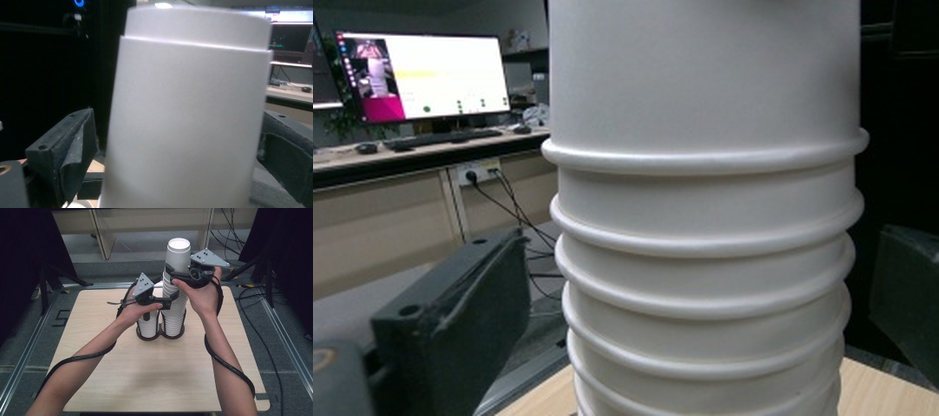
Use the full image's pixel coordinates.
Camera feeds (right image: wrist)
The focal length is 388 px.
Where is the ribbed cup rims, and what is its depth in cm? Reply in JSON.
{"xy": [706, 267], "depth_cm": 6.5}
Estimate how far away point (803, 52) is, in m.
0.06
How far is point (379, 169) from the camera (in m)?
0.91
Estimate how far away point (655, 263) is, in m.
0.07
